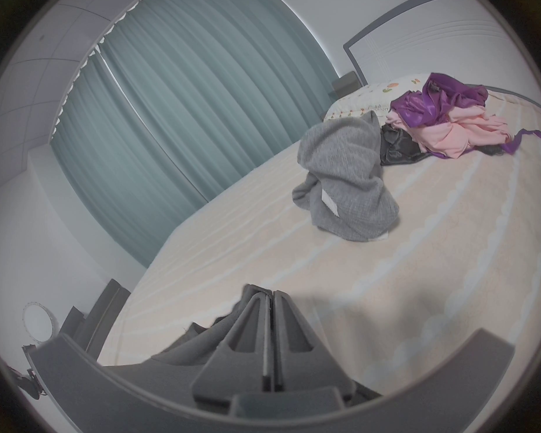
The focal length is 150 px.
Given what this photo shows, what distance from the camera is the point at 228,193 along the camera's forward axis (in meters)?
0.905

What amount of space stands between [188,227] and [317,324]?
964 mm

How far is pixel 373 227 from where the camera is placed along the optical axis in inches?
5.88

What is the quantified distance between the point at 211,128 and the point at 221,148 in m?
0.195

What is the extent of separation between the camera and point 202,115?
107.6cm

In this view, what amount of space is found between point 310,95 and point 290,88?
198mm

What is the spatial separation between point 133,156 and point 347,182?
1.846 m

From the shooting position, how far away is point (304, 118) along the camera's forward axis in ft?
3.950

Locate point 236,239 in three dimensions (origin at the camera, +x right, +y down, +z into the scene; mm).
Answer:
(-85, 58, 372)

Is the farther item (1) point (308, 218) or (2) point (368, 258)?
(1) point (308, 218)

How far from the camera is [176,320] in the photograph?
251mm

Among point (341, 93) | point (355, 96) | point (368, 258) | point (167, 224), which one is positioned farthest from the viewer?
point (167, 224)

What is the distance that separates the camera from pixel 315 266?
0.188 meters

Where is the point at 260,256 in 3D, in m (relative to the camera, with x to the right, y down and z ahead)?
(-0.017, 0.072, 0.268)

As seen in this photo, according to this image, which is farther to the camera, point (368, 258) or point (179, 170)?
point (179, 170)

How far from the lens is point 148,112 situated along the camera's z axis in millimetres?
968

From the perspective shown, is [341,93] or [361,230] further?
[341,93]

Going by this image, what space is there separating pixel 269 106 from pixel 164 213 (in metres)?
1.495

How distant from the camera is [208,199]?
1.417m

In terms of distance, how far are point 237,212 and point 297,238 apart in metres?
0.321

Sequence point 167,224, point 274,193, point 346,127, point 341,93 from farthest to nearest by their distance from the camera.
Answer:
point 167,224
point 341,93
point 274,193
point 346,127

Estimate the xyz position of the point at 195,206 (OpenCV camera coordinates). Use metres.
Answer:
(-0.764, -0.105, 1.434)

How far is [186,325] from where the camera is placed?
0.745 ft
